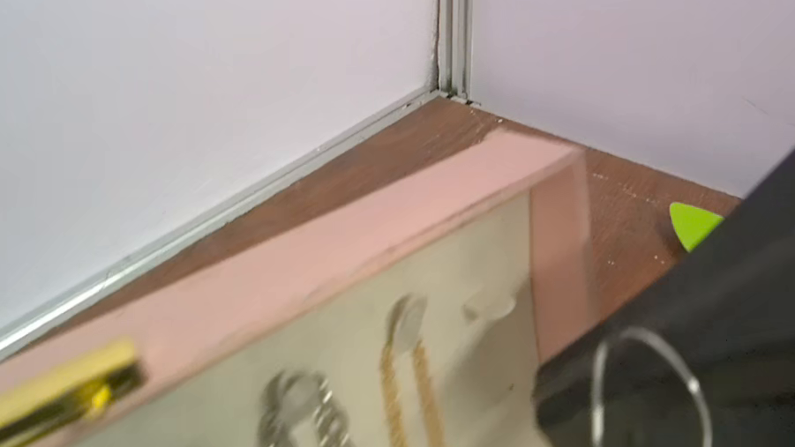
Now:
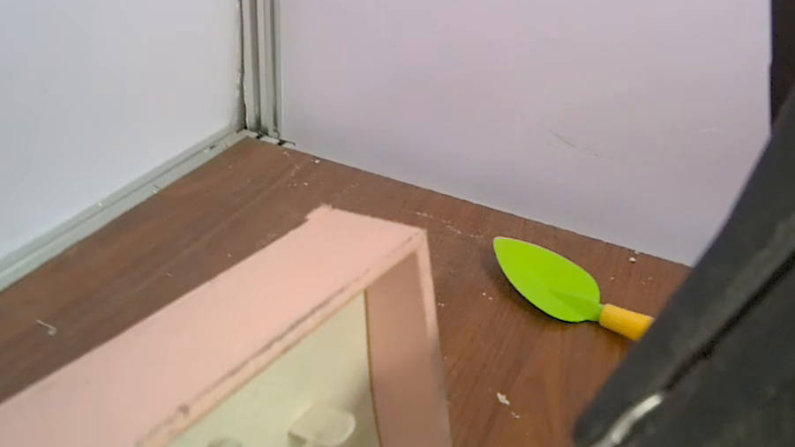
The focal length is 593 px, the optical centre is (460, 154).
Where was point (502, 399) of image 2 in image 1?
hidden
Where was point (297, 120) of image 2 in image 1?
[484, 82]
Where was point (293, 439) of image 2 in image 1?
[467, 313]
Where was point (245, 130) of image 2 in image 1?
[437, 90]
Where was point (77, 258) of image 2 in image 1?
[302, 190]
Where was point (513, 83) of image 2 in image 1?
[702, 48]
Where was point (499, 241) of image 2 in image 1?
[676, 206]
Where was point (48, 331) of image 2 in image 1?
hidden
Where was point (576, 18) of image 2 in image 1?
out of view
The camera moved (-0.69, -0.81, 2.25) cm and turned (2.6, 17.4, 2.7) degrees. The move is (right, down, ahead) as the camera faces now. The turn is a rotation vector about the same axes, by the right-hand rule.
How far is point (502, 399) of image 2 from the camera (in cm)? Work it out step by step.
In image 1: hidden, so can't triangulate
Estimated depth ≈ 38.7 cm
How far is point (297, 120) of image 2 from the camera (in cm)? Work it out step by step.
In image 1: (484, 82)
Lens distortion: small
Corrected for the turn = (484, 82) rotated by (-2.6, -17.4, -2.7) degrees = (298, 111)
Parallax in y = 111 − 120 = -9 px, too small to triangulate
Estimated depth ≈ 67.8 cm
